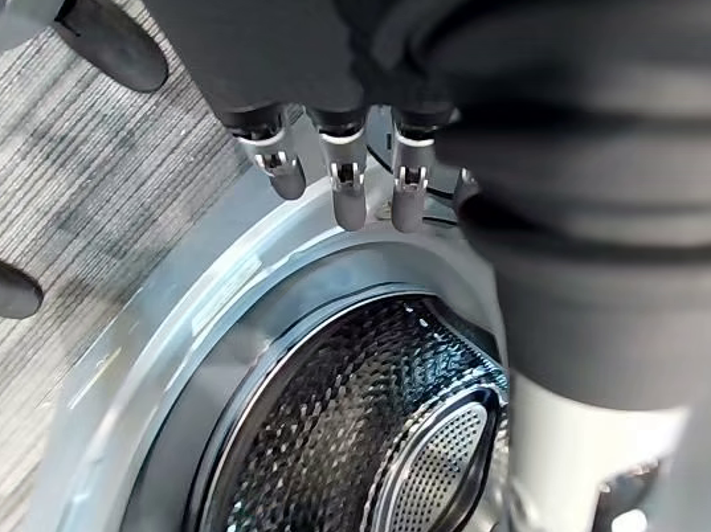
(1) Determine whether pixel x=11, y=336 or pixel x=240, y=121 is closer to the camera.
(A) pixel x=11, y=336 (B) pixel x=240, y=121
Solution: (B)
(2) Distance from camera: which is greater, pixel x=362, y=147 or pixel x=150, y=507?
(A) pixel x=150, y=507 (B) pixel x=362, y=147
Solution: (A)
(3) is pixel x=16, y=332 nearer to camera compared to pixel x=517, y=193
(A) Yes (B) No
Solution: (B)
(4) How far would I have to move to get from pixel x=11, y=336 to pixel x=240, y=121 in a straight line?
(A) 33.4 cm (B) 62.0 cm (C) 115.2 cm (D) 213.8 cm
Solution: (B)
